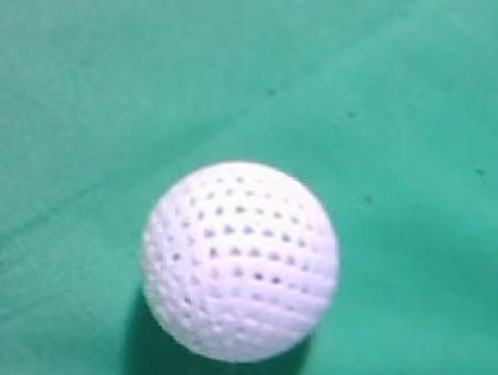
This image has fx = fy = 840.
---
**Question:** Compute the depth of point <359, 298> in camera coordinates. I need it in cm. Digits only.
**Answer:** 19.1

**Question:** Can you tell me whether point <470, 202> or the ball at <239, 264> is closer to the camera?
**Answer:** ball at <239, 264>

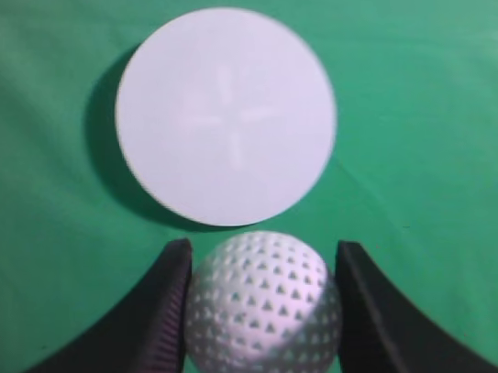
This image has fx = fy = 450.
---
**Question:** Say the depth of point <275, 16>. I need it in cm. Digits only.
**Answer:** 25.9

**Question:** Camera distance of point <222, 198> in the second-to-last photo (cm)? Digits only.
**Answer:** 15.9

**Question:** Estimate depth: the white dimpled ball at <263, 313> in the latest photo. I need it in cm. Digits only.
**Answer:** 9.7

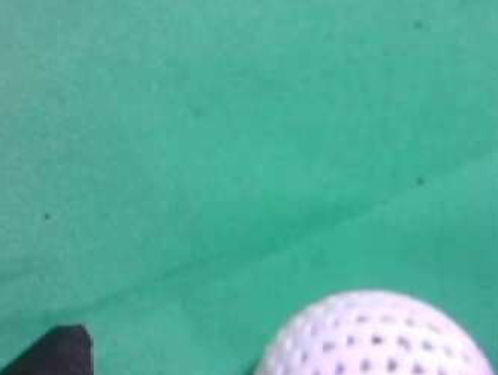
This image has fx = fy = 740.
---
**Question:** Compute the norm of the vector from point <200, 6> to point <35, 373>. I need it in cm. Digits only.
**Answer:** 7.3

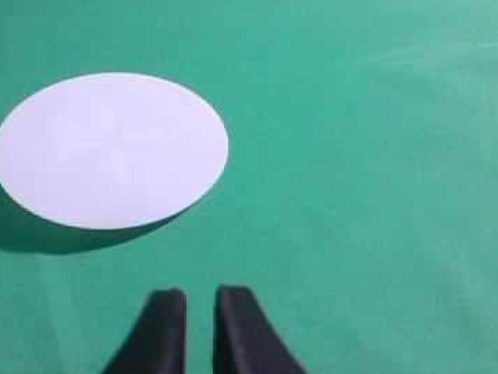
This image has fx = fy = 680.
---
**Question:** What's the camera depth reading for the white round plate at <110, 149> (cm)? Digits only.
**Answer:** 34.0

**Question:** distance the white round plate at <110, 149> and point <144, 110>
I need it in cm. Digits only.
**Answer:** 3.4

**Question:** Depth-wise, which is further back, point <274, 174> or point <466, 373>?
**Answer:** point <274, 174>

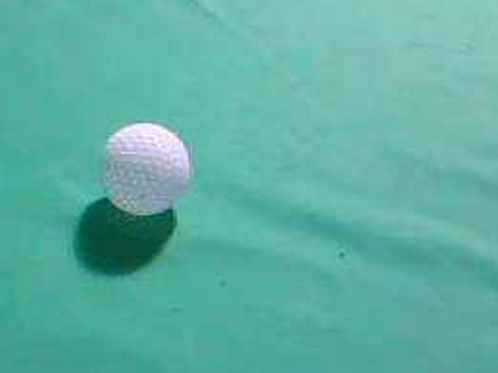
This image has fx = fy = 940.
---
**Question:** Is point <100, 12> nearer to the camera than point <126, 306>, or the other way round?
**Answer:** point <126, 306>

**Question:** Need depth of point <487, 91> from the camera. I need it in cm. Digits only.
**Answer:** 49.9

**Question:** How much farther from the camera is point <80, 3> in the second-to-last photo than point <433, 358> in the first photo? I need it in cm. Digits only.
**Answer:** 28.6

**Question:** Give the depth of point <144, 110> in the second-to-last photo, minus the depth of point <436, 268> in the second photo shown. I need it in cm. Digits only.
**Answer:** 10.5

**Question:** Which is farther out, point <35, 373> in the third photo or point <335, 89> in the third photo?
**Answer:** point <335, 89> in the third photo

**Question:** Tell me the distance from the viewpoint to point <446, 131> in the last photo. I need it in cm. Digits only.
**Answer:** 47.2

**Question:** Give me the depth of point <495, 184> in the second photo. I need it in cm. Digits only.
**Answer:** 25.7

